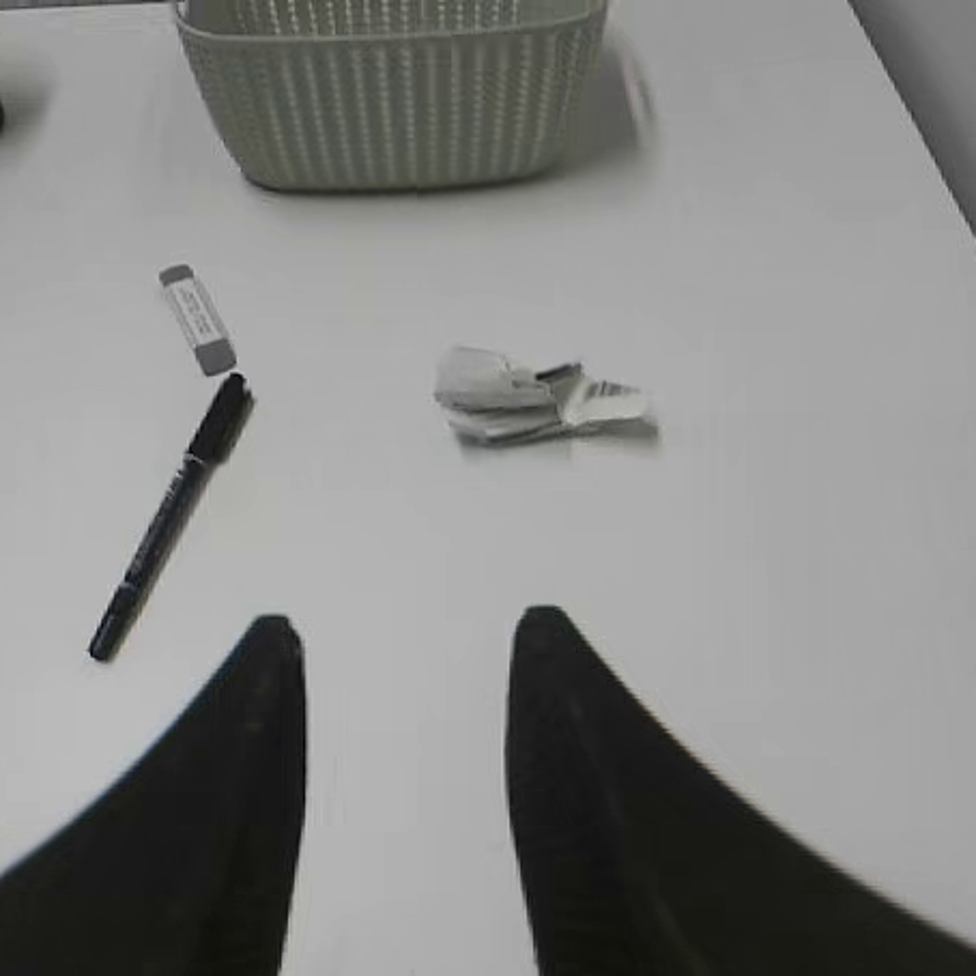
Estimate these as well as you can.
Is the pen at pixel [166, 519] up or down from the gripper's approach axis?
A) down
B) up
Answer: A)
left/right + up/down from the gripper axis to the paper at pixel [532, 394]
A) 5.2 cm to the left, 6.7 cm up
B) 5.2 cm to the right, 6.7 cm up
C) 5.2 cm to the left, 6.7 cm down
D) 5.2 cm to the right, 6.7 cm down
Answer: D)
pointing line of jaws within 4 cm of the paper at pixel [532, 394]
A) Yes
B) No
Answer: B)
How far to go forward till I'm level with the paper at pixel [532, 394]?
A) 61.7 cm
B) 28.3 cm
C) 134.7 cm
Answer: B)
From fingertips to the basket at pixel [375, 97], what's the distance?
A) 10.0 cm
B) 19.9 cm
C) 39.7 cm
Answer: C)
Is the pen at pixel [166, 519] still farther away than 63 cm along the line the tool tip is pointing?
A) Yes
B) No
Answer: B)
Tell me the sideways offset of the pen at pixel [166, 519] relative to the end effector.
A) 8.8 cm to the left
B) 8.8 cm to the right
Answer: A)
